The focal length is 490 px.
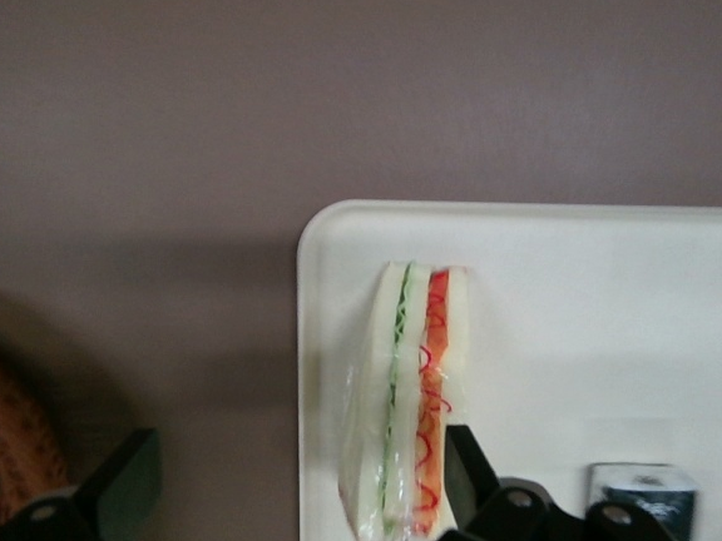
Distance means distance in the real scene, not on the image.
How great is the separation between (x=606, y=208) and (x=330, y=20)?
19.8cm

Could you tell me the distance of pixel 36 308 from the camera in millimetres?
319

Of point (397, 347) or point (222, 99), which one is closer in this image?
point (397, 347)

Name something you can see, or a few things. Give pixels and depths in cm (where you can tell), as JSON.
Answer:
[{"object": "sandwich", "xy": [405, 397], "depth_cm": 25.2}, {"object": "black packet", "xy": [639, 497]}, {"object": "cream tray", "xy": [589, 328], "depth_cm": 30.1}, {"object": "reddish-brown wicker basket", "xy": [0, 446], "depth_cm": 26.7}]

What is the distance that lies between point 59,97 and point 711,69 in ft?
1.267

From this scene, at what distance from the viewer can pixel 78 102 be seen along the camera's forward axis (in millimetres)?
297

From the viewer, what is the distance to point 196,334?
12.47 inches

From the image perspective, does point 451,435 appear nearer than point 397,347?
Yes

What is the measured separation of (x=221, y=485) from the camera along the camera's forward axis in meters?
0.333

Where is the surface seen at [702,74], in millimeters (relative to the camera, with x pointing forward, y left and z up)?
(276, -197, 113)

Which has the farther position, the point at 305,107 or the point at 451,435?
the point at 305,107

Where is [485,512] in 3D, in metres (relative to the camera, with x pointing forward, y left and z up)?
(0.101, -0.026, -0.051)

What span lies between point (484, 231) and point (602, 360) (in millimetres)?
112

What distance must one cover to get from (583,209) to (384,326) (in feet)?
0.458

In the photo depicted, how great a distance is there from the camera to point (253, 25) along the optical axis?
0.935ft

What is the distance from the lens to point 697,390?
0.303m

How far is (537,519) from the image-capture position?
9.8cm

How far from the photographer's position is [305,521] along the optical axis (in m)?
0.331
